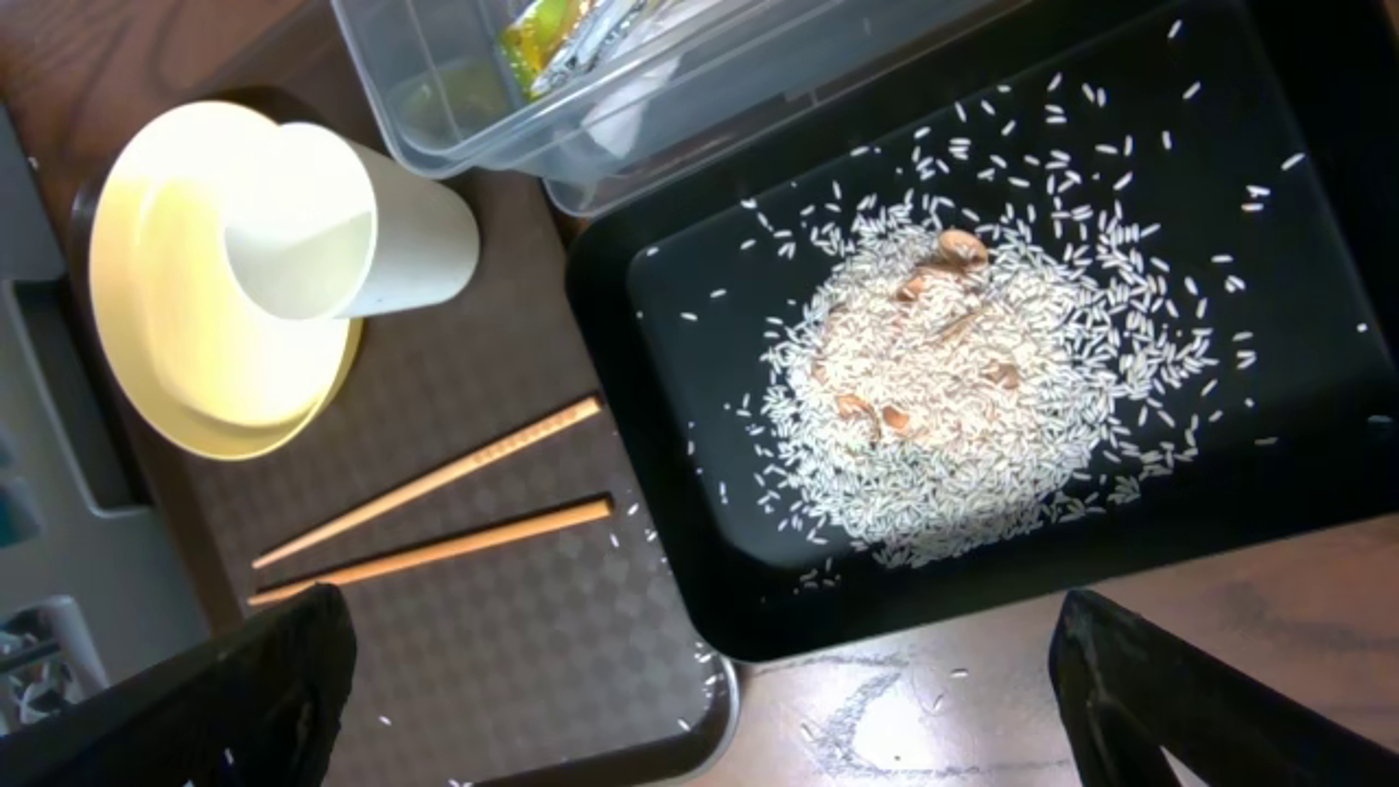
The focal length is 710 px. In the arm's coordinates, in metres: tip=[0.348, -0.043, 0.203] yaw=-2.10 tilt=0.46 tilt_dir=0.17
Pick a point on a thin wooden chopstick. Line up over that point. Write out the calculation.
Thin wooden chopstick: pixel (591, 512)
Where the gripper would land: (848, 435)
Gap right in the image ≈ -0.118 m
Gap up in the image ≈ -0.042 m
Image right, in the arm's axes = (cos(yaw), sin(yaw)) = (cos(-2.10), sin(-2.10)) = (-0.505, -0.863)
Image up, in the arm's axes = (-sin(yaw), cos(yaw)) = (0.863, -0.505)
Move = gap right × image right + gap up × image up = -0.118 × (-0.505, -0.863) + (-0.042) × (0.863, -0.505) = (0.023, 0.123) m
Target = tip + move = (0.348, -0.043) + (0.023, 0.123) = (0.371, 0.080) m
Length of the move = √(0.023² + 0.123²) = 0.125 m
Lined up already (within 0.02 m)? 0.125 ≥ 0.02, so no
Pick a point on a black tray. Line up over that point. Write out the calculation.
Black tray: pixel (1295, 64)
Where the gripper would land: (848, 435)
Gap right in the image ≈ 0.144 m
Gap up in the image ≈ 0.133 m
Image right, in the arm's axes = (cos(yaw), sin(yaw)) = (cos(-2.10), sin(-2.10)) = (-0.505, -0.863)
Image up, in the arm's axes = (-sin(yaw), cos(yaw)) = (0.863, -0.505)
Move = gap right × image right + gap up × image up = 0.144 × (-0.505, -0.863) + 0.133 × (0.863, -0.505) = (0.042, -0.191) m
Target = tip + move = (0.348, -0.043) + (0.042, -0.191) = (0.390, -0.234) m
Length of the move = √(0.042² + (-0.191)²) = 0.196 m
Lined up already (within 0.02 m)? 0.196 ≥ 0.02, so no
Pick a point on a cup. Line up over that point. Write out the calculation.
Cup: pixel (353, 237)
Where the gripper would land: (848, 435)
Gap right in the image ≈ -0.202 m
Gap up in the image ≈ 0.081 m
Image right, in the arm's axes = (cos(yaw), sin(yaw)) = (cos(-2.10), sin(-2.10)) = (-0.505, -0.863)
Image up, in the arm's axes = (-sin(yaw), cos(yaw)) = (0.863, -0.505)
Move = gap right × image right + gap up × image up = -0.202 × (-0.505, -0.863) + 0.081 × (0.863, -0.505) = (0.172, 0.133) m
Target = tip + move = (0.348, -0.043) + (0.172, 0.133) = (0.520, 0.090) m
Length of the move = √(0.172² + 0.133²) = 0.217 m
Lined up already (within 0.02 m)? 0.217 ≥ 0.02, so no
